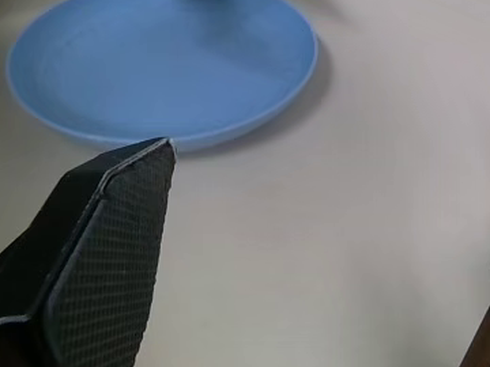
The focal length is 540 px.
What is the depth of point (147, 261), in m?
0.084
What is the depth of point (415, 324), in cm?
24.0
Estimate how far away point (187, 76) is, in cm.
35.7
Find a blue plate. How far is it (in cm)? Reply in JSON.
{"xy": [138, 60], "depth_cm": 36.6}
